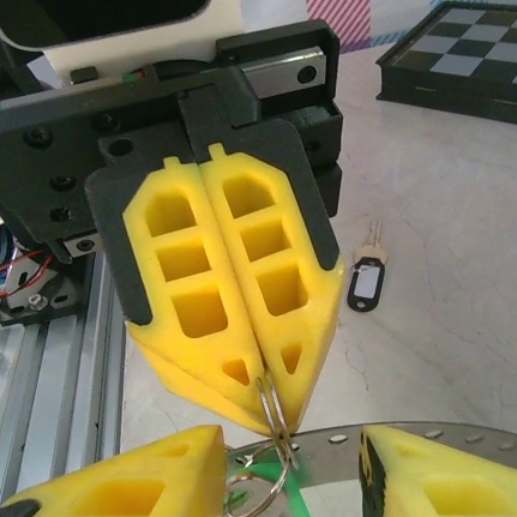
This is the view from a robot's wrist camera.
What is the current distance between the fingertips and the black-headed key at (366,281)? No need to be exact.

254 mm

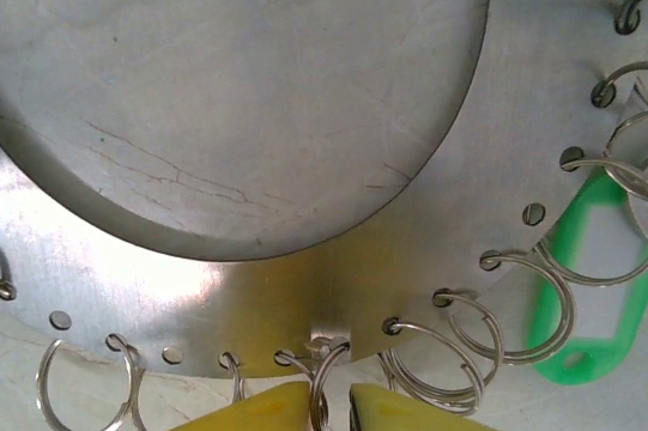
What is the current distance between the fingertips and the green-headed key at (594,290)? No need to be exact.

59 mm

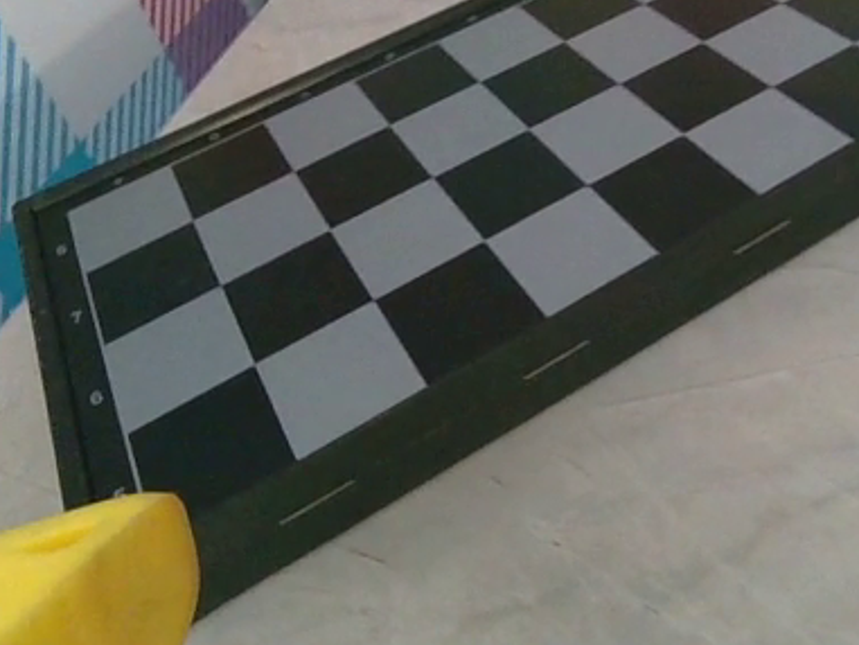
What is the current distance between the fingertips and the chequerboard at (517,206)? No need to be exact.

206 mm

